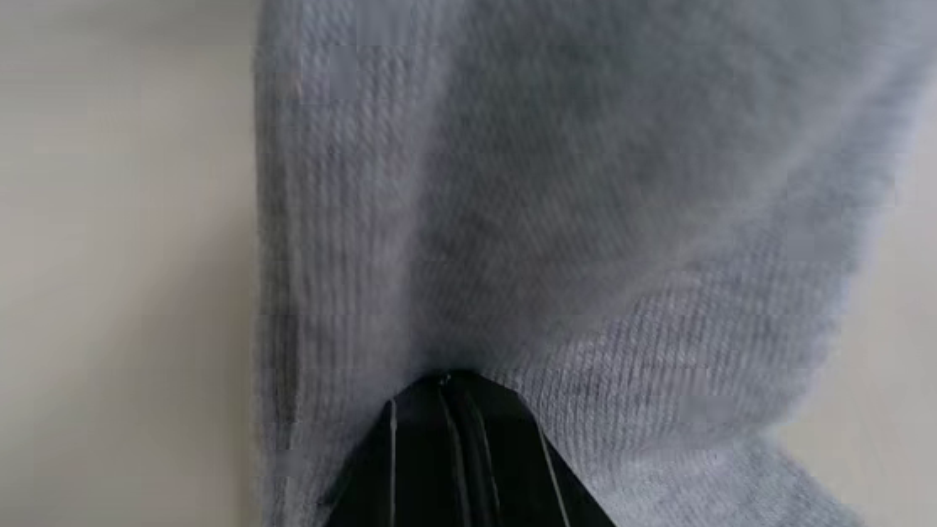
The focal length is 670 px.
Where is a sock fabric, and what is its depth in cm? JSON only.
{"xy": [545, 241], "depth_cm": 7.4}
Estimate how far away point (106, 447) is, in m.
0.095
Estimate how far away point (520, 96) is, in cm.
6.3
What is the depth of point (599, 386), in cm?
8.9
